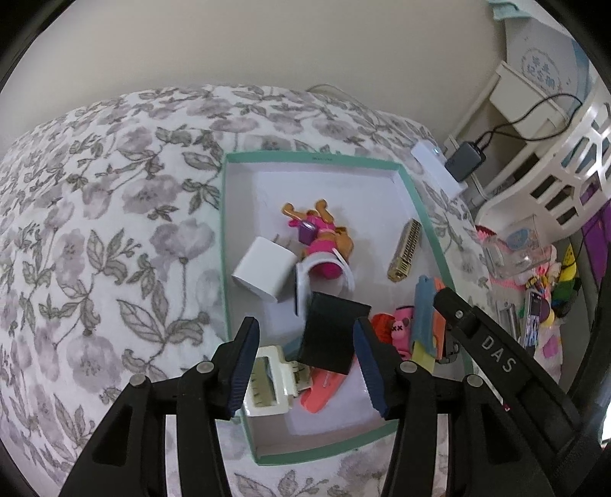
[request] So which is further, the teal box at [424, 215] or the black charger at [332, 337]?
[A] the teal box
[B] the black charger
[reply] [A]
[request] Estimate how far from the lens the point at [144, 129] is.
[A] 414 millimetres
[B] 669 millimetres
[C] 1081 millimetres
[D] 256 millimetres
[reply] [D]
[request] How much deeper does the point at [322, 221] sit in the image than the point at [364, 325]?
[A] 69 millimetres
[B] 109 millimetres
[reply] [B]
